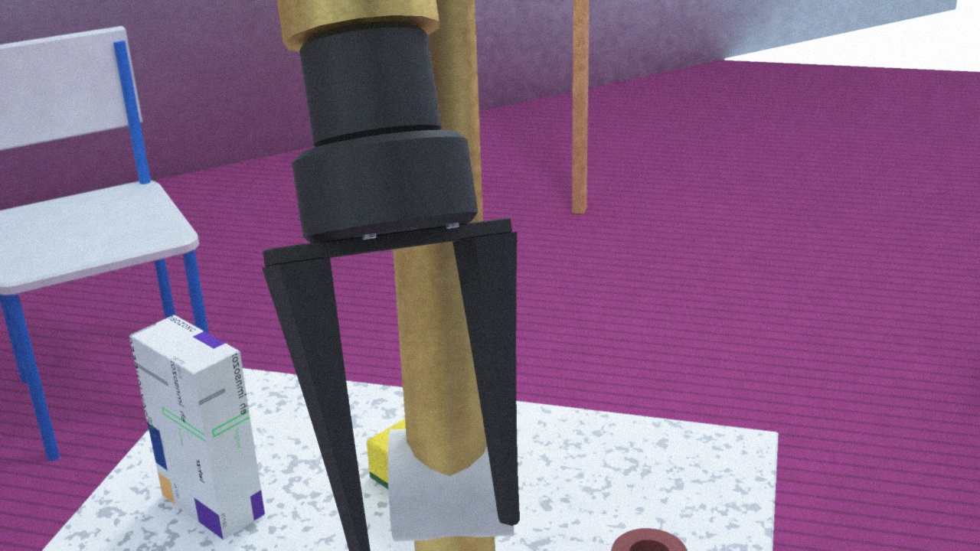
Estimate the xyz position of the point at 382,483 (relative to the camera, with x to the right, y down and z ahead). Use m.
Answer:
(-0.094, 0.182, 0.985)

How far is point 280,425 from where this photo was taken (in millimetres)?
1073

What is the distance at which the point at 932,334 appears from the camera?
294.3cm

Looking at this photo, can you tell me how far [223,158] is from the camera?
13.524 feet

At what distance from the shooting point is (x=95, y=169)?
12.821 ft

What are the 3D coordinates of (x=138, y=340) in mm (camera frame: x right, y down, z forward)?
(-281, 52, 900)

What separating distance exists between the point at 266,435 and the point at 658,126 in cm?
348.8

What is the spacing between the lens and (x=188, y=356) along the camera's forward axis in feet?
2.872

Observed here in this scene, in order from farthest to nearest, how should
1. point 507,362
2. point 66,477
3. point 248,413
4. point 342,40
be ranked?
point 66,477, point 248,413, point 507,362, point 342,40

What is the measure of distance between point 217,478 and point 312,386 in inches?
21.53

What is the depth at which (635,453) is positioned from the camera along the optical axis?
40.10 inches

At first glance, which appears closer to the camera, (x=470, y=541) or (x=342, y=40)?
(x=342, y=40)

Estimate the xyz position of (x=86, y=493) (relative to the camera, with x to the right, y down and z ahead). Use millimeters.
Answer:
(-881, 477, 2457)

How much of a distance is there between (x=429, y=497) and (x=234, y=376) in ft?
0.735

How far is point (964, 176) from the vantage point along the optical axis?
3850 millimetres

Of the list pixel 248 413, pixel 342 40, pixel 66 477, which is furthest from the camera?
pixel 66 477

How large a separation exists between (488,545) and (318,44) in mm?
478

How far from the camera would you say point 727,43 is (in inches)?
199.60

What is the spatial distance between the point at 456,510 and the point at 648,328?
7.571 ft

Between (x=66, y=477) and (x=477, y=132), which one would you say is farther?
(x=66, y=477)

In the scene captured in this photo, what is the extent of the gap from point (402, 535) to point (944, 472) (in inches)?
78.50

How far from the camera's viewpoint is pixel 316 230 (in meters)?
0.398
